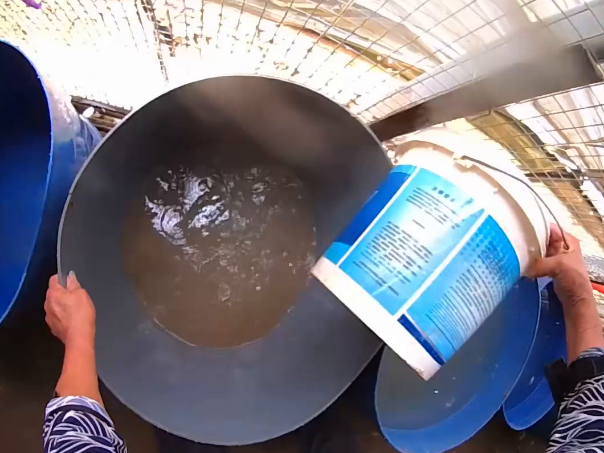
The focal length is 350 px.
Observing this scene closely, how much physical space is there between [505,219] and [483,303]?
10.6cm

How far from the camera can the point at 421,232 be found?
38.0 centimetres

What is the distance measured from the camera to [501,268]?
1.220 feet

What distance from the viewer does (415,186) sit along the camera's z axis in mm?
407

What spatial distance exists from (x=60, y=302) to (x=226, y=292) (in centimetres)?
51.3

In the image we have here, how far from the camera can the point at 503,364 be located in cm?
89.1

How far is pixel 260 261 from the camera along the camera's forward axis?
89.7 centimetres

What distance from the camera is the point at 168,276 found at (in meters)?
0.841

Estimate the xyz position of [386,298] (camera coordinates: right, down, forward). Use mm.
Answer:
(93, 77, 369)

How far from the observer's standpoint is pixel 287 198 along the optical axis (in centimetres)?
92.7

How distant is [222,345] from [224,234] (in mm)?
312

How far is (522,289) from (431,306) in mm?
803

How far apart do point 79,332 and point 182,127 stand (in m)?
0.624

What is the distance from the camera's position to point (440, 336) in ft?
1.198

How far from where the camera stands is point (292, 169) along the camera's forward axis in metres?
0.929

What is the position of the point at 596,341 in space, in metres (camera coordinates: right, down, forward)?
(0.367, 0.124, 0.296)

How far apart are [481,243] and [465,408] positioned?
72.3 centimetres

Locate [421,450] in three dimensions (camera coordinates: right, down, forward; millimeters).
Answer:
(299, 521, 671)
